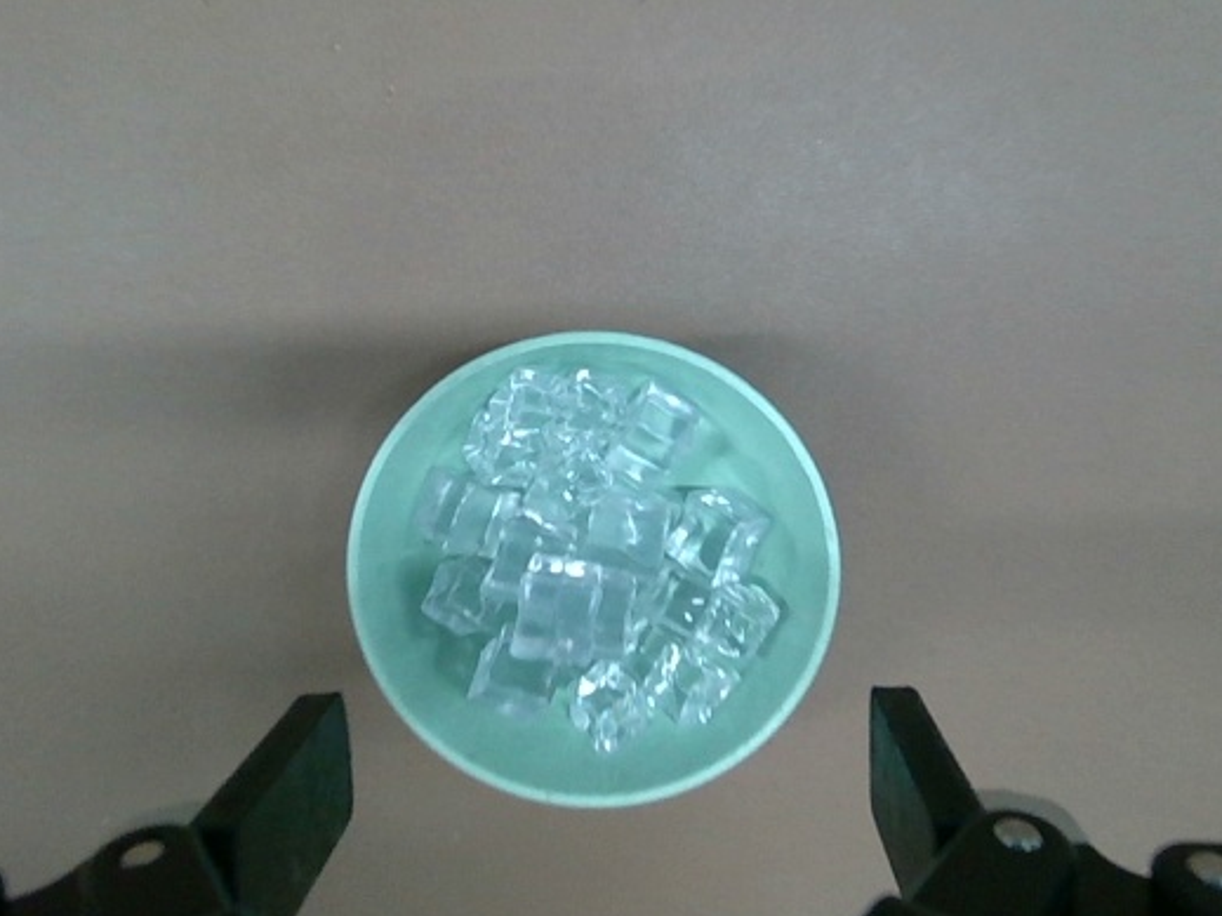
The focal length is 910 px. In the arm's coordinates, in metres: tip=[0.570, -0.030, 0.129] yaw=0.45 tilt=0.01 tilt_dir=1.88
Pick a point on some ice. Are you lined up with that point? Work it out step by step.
Ice: at (589, 575)
Going straight down, the gripper lands at: (629, 535)
Error right in the picture ≈ -0.012 m
Error up in the picture ≈ -0.012 m
Picture right, in the arm's axes = (cos(yaw), sin(yaw)) = (cos(0.45), sin(0.45)) = (0.900, 0.435)
Picture up, in the arm's axes = (-sin(yaw), cos(yaw)) = (-0.435, 0.900)
Move = error right · picture right + error up · picture up = -0.012 · (0.900, 0.435) + (-0.012) · (-0.435, 0.900) = (-0.006, -0.016) m
Goal = tip + move = (0.570, -0.030) + (-0.006, -0.016) = (0.564, -0.046) m
Length of the move = √((-0.006)² + (-0.016)²) = 0.017 m
Lined up (within 0.02 m)? 0.017 < 0.02, so yes
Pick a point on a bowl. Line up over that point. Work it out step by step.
Bowl: at (387, 519)
Going straight down, the gripper lands at: (629, 535)
Error right in the picture ≈ -0.068 m
Error up in the picture ≈ 0.012 m
Picture right, in the arm's axes = (cos(yaw), sin(yaw)) = (cos(0.45), sin(0.45)) = (0.900, 0.435)
Picture up, in the arm's axes = (-sin(yaw), cos(yaw)) = (-0.435, 0.900)
Move = error right · picture right + error up · picture up = -0.068 · (0.900, 0.435) + 0.012 · (-0.435, 0.900) = (-0.066, -0.019) m
Goal = tip + move = (0.570, -0.030) + (-0.066, -0.019) = (0.504, -0.049) m
Length of the move = √((-0.066)² + (-0.019)²) = 0.069 m
Lined up before the move (within 0.02 m)? 0.069 ≥ 0.02, so no
